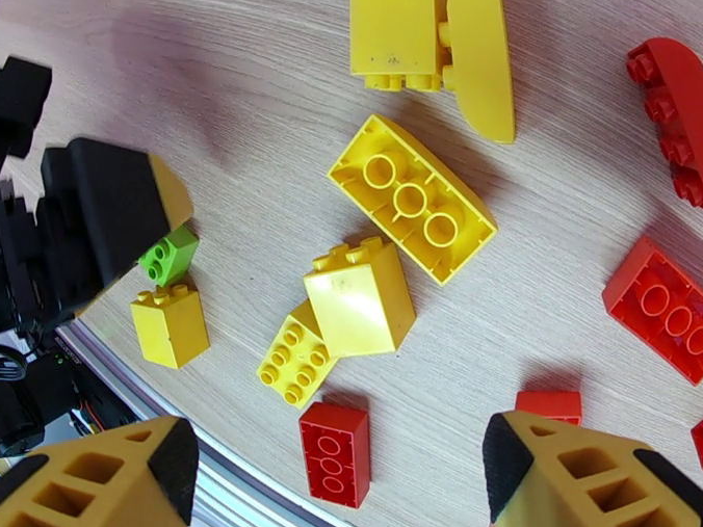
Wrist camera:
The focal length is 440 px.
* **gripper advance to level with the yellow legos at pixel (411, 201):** 95 mm
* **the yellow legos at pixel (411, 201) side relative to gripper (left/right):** right
